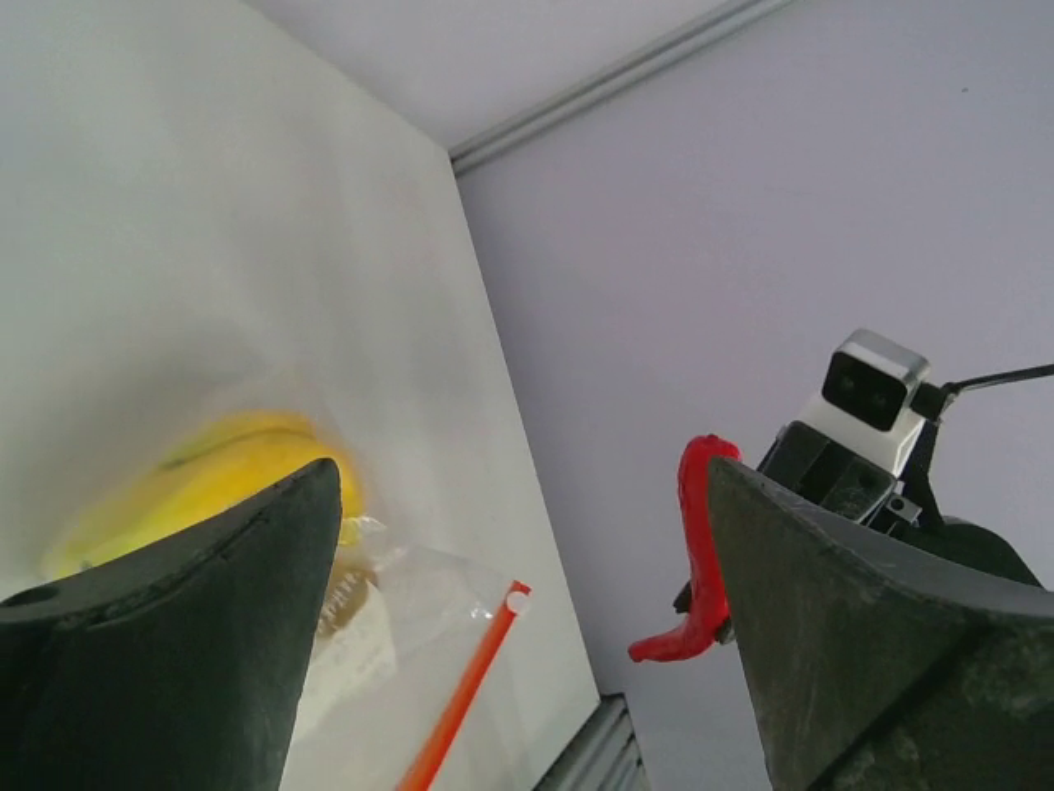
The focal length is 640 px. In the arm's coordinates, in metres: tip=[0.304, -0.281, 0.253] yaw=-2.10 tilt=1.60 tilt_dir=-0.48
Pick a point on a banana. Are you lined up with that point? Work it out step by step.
Banana: at (247, 452)
Where the gripper would land if lowered straight down: left of the picture
Error right in the picture ~ 0.038 m
Error up in the picture ~ 0.099 m
Picture right, in the arm's axes = (cos(yaw), sin(yaw)) = (cos(-2.10), sin(-2.10)) = (-0.505, -0.863)
Picture up, in the arm's axes = (-sin(yaw), cos(yaw)) = (0.863, -0.505)
Move = error right * picture right + error up * picture up = 0.038 * (-0.505, -0.863) + 0.099 * (0.863, -0.505) = (0.066, -0.083) m
Target = tip + move = (0.304, -0.281) + (0.066, -0.083) = (0.370, -0.364) m
Distance to move = sqrt(0.066**2 + (-0.083)**2) = 0.106 m
Lined up (within 0.02 m)? 0.106 >= 0.02, so no
